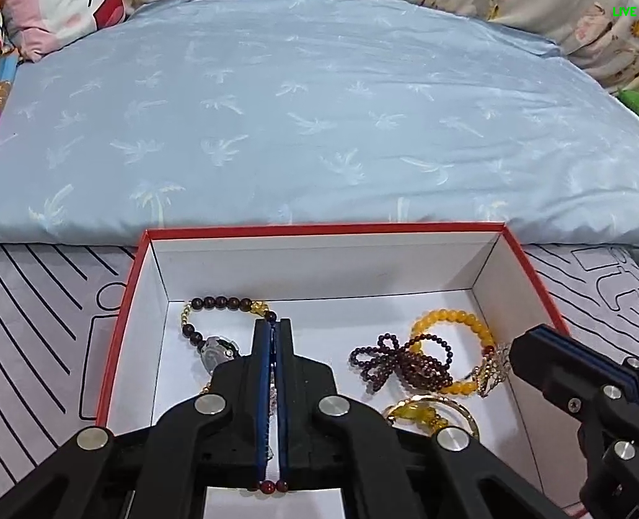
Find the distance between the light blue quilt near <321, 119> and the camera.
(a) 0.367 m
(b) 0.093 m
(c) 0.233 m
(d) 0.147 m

a

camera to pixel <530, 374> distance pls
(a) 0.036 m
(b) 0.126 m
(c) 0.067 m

b

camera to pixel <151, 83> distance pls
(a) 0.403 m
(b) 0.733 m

a

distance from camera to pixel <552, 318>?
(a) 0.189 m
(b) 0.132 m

a

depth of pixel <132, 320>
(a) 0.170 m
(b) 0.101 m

a

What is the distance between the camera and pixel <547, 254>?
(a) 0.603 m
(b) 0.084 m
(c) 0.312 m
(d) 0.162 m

c

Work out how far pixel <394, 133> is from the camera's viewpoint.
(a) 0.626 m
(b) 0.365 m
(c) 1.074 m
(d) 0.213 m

b

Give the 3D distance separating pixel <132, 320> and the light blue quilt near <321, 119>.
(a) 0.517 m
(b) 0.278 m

b

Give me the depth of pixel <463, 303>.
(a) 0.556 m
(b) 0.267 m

b

